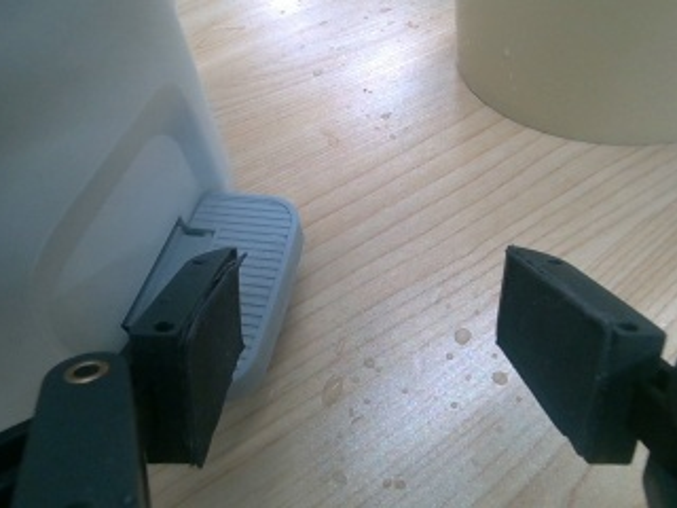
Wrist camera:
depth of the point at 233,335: 3.8 in
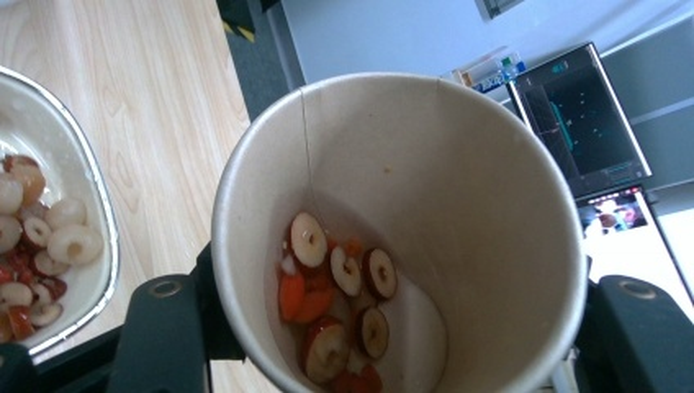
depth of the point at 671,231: 62.4 in
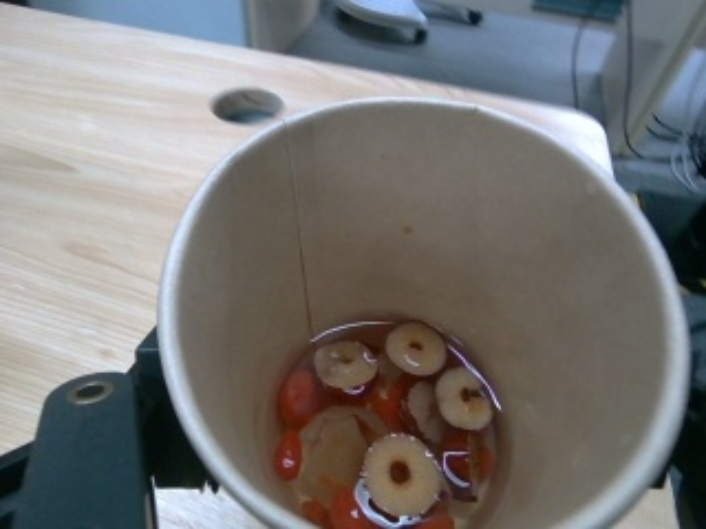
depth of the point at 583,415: 3.3 in
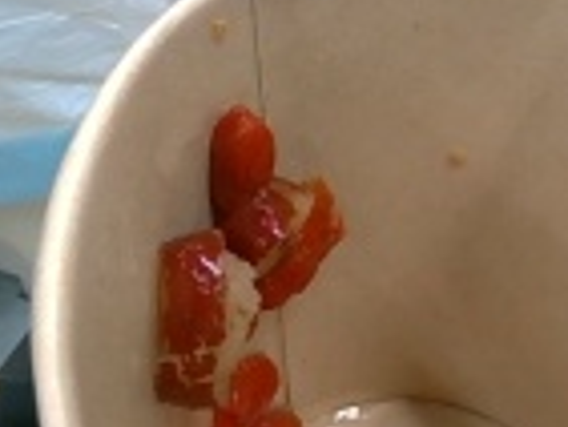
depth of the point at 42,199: 12.5 in
